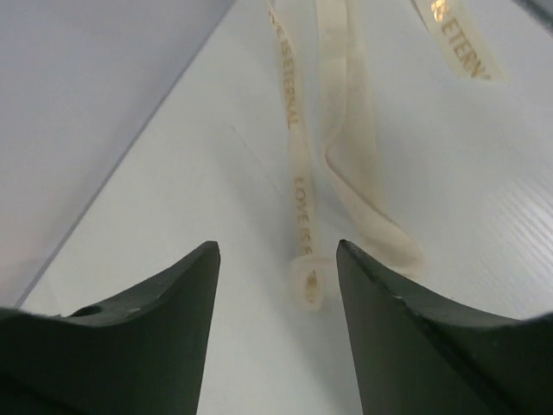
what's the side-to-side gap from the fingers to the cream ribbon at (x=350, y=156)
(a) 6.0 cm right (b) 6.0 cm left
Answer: a
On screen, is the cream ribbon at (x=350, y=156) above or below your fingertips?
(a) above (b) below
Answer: a
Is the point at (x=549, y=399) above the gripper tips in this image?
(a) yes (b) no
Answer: b
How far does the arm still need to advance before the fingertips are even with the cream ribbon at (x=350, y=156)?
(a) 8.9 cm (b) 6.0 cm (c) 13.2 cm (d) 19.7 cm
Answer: c
